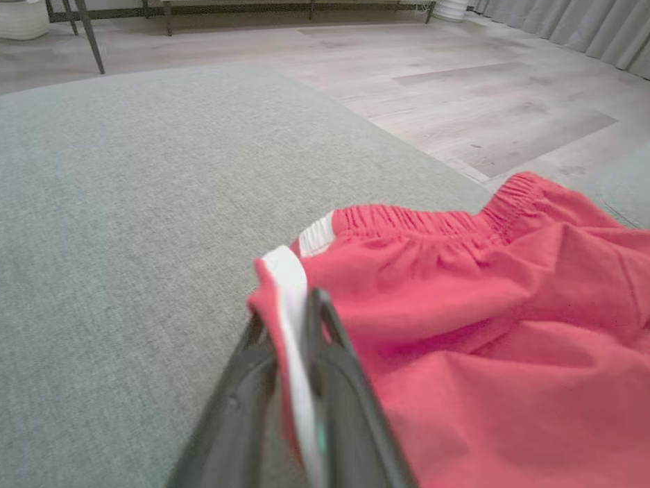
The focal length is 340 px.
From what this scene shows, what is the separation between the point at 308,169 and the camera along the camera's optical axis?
0.263 m

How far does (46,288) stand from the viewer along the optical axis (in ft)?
0.497

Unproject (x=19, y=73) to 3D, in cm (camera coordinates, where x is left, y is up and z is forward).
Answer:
(111.3, 62.9, 115.7)

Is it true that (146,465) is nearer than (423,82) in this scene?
Yes

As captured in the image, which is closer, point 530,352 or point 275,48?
point 530,352

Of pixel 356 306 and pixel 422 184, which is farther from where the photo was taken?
pixel 422 184

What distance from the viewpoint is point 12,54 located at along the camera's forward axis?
4.175ft

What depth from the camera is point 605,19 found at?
8.990 feet

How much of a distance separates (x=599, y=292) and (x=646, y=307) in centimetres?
2.0

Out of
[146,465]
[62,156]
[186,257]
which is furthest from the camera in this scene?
[62,156]

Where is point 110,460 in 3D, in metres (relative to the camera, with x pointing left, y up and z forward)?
(0.075, -0.076, 0.106)

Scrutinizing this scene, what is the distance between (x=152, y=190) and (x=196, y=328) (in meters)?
0.112

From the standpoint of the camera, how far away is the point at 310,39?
1886mm

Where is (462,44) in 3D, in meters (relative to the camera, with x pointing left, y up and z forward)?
(-0.867, 1.265, 2.351)

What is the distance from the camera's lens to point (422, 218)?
0.506 ft

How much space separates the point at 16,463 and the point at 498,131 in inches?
62.45

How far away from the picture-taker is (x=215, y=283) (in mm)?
167

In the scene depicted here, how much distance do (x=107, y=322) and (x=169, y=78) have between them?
1.082 ft

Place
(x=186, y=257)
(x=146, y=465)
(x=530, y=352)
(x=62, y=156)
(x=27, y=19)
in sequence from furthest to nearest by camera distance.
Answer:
(x=27, y=19) → (x=62, y=156) → (x=186, y=257) → (x=530, y=352) → (x=146, y=465)

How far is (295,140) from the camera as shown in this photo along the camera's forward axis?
299 mm

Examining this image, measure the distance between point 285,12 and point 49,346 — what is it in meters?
2.571

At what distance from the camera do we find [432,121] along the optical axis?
53.42 inches

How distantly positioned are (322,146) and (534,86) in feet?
6.948
